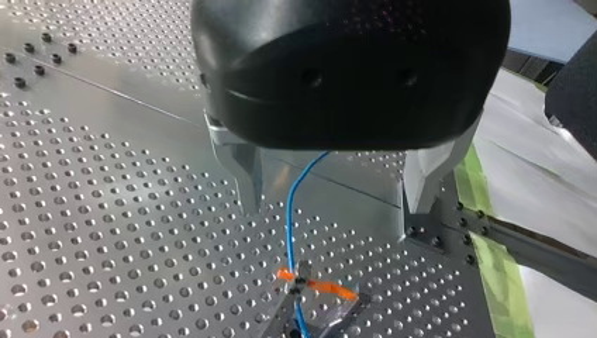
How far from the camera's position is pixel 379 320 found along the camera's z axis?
375 millimetres

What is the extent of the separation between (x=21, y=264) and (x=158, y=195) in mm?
118

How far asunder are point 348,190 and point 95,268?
273mm

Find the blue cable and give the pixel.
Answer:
(290,211)

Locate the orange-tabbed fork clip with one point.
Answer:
(327,288)

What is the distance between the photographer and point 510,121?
0.834 metres

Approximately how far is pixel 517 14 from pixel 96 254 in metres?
1.272

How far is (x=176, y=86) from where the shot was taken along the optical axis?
51.2 cm

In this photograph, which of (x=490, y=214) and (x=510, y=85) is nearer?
(x=490, y=214)

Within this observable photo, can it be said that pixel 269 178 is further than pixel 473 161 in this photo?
No

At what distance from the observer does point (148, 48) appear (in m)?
0.550

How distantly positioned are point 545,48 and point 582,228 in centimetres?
64.3

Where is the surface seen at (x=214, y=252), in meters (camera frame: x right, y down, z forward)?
(-0.075, 0.059, 0.360)

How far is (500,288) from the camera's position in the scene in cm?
45.8

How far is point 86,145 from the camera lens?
1.296ft

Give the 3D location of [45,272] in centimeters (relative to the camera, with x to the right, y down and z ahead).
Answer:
(-17.9, 6.3, 29.9)

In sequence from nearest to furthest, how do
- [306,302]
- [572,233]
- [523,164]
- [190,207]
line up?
1. [306,302]
2. [190,207]
3. [572,233]
4. [523,164]

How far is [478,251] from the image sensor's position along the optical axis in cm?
49.1

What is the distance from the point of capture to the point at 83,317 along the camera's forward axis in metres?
0.287
